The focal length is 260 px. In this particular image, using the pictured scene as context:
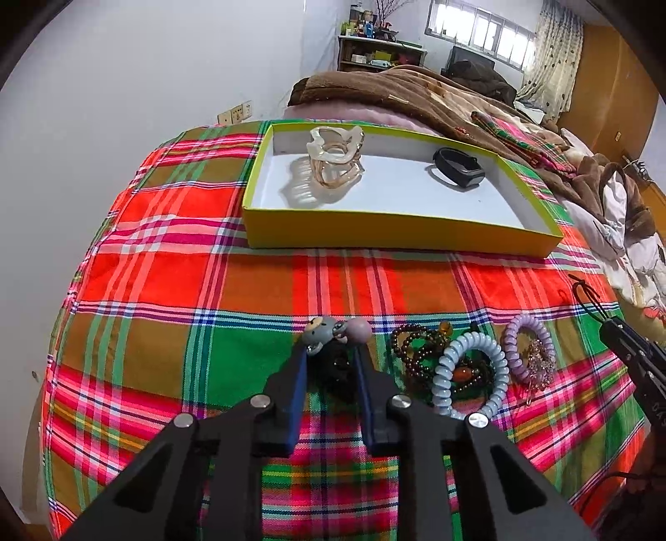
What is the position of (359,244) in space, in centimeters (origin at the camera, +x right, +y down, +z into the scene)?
(2.0, -2.7, 16.5)

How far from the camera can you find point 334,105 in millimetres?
403

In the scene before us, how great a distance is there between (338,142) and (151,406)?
0.25m

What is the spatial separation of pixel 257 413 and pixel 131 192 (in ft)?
0.88

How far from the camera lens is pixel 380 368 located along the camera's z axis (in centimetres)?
12.7

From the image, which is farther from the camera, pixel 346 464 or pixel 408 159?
pixel 408 159

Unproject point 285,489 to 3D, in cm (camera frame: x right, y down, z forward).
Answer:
(-2.0, 9.2, 8.8)

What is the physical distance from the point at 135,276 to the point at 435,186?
0.27 metres

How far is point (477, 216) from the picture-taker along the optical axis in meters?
0.21

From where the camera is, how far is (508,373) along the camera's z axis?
12.3cm

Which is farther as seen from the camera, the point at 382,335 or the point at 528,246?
the point at 528,246

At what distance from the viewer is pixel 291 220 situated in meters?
0.14

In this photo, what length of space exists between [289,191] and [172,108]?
877mm

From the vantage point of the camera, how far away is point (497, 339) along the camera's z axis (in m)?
0.14

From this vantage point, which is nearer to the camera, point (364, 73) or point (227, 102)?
point (364, 73)

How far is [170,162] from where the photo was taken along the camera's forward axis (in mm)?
228

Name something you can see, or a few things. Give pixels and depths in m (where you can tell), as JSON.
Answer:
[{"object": "black band", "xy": [458, 169]}, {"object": "blue spiral tie", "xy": [470, 375]}, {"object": "yellow-rimmed box", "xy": [400, 237], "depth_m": 0.160}, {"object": "grey bear charm", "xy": [319, 333], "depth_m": 0.117}, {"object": "purple spiral tie", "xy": [529, 348]}]

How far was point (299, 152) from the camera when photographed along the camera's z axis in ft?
0.80
